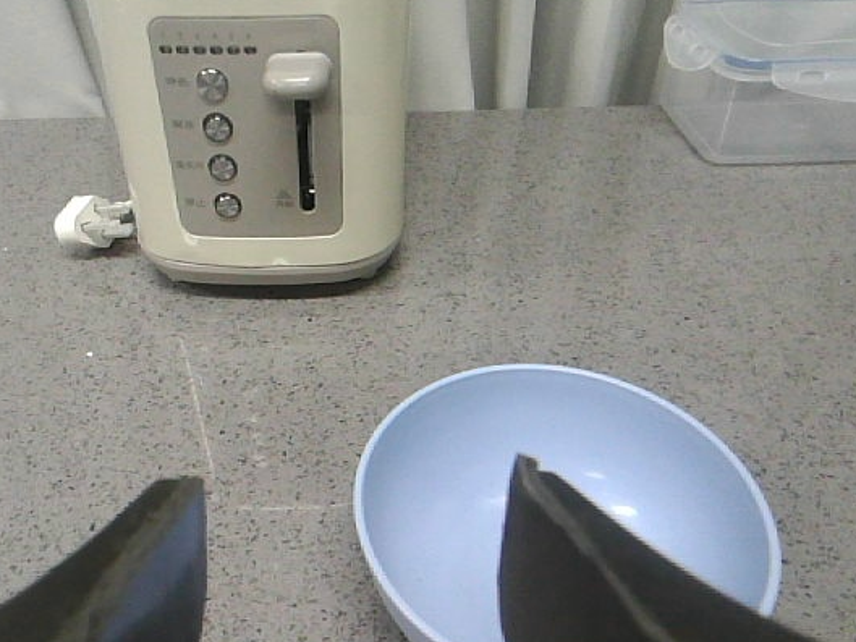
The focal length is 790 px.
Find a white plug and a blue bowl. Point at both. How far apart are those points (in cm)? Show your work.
White plug: pixel (91, 219), depth: about 46.4 cm
Blue bowl: pixel (432, 481), depth: about 30.7 cm
Difference across the image: about 22.1 cm
Depth difference = 46.4 - 30.7 = 15.7 cm
Total distance = sqrt(difference across the image^2 + depth difference^2) = sqrt(22.1^2 + 15.7^2) = 27.1 cm
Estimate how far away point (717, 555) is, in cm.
26.8
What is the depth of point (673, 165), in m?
0.551
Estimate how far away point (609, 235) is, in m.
0.485
